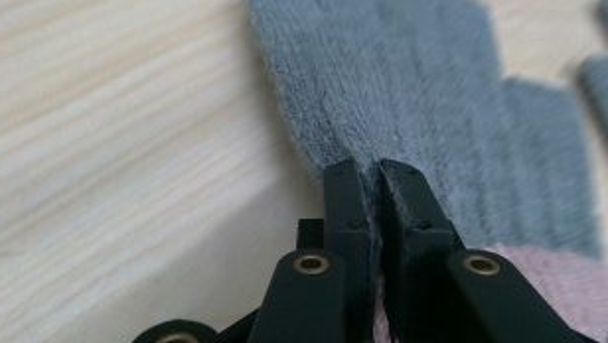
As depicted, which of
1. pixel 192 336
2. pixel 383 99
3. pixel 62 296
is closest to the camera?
pixel 192 336

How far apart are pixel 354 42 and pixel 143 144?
0.242 feet

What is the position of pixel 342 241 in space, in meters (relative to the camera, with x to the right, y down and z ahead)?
(0.007, 0.013, 0.077)

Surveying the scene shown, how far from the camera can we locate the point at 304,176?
12.1cm

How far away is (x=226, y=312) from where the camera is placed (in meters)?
0.11

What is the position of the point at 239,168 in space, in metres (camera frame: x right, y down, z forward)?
(-0.019, -0.001, 0.130)

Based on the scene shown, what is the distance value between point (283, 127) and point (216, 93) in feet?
0.09

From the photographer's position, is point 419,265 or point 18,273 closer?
point 419,265

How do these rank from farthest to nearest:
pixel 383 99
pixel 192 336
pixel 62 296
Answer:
pixel 383 99 → pixel 62 296 → pixel 192 336

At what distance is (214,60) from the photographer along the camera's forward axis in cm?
14.4

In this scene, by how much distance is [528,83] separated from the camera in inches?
6.13

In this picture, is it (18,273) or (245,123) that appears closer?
(18,273)

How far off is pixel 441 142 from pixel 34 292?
0.12 metres

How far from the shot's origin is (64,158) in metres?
0.12

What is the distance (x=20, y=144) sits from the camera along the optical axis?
12.4 centimetres

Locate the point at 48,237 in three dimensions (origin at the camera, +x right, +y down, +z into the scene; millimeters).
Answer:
(-66, 17, 115)

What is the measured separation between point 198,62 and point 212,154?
34mm

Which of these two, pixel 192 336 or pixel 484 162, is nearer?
pixel 192 336

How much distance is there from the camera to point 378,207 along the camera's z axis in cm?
9.7

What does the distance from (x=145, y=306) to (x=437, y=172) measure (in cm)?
8.7

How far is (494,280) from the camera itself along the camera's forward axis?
2.58 inches

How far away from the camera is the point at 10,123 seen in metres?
0.13
